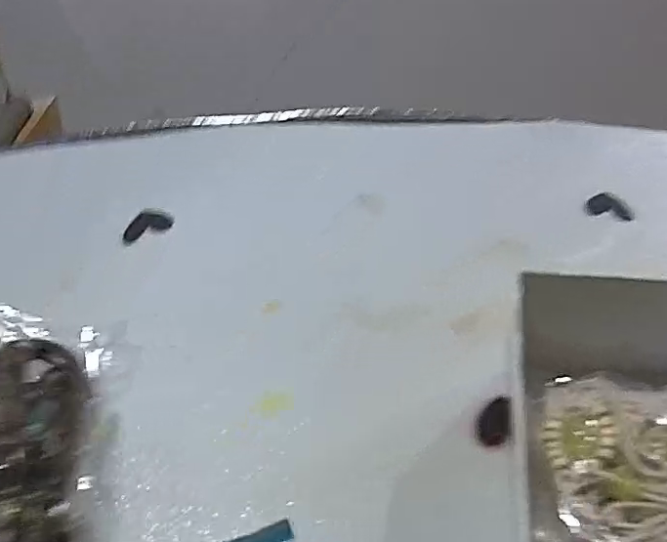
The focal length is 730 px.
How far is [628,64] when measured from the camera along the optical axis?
41.56 inches

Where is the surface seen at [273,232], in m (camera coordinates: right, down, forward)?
(-0.031, -0.021, 0.391)

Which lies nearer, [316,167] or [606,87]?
[316,167]

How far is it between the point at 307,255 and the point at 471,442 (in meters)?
0.140

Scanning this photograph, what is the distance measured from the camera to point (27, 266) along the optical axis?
389mm

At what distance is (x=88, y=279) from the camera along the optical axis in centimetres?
37.3

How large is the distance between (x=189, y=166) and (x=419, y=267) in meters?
0.172

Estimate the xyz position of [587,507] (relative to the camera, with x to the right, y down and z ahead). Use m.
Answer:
(0.086, 0.074, 0.221)

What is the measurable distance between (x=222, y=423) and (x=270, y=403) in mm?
22

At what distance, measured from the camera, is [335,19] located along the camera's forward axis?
41.55 inches

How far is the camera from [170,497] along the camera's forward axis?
0.872 feet

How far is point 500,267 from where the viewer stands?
360 millimetres

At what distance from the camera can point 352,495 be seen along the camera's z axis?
0.263 m

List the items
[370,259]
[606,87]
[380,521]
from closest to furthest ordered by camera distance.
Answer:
[380,521] < [370,259] < [606,87]

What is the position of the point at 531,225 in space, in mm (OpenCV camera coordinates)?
(107, -28, 387)

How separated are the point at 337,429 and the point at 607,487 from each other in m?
0.112

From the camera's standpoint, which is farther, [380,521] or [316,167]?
[316,167]

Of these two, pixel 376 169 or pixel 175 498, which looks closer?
pixel 175 498

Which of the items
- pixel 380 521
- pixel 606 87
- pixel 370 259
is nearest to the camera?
pixel 380 521

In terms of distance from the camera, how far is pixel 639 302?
0.276 m

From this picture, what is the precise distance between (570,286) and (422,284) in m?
0.092

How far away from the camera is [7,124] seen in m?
1.069

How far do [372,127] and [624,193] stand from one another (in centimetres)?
16.5
